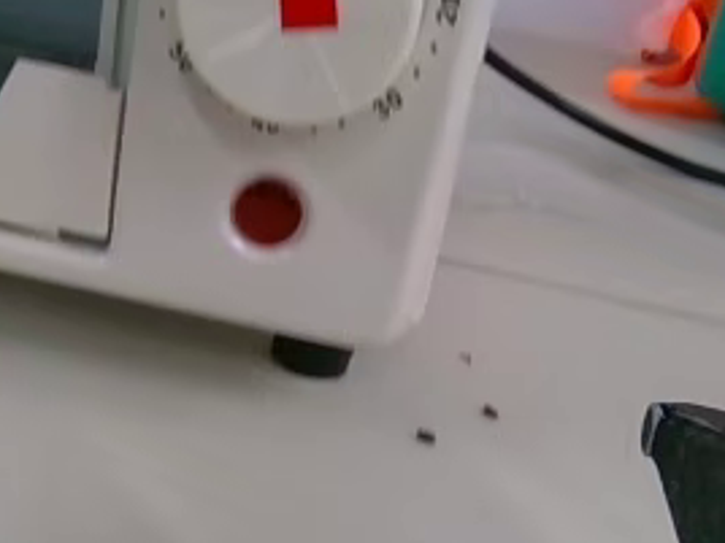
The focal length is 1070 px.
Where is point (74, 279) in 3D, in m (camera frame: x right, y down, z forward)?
(-0.057, 0.002, 0.206)

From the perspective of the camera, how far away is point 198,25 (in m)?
0.19

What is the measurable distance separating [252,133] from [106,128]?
0.095 feet

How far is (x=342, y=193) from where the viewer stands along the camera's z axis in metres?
0.20

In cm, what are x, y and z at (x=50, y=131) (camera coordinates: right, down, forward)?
(-6.0, -2.7, 20.3)

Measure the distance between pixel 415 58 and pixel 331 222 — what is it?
1.28 inches

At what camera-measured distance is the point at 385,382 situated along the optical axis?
9.38 inches

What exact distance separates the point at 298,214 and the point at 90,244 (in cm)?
4.2

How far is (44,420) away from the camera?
20.3 cm

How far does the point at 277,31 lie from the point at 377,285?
49mm

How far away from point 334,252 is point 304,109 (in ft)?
0.09

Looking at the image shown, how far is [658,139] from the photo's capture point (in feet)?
1.48

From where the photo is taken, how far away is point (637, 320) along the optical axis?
0.30 m

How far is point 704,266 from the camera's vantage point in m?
0.34

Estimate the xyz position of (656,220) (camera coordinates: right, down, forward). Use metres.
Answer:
(0.095, -0.016, 0.367)

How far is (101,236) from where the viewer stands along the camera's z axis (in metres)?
0.21

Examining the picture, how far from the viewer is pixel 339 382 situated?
0.23 meters

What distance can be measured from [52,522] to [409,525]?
65 millimetres
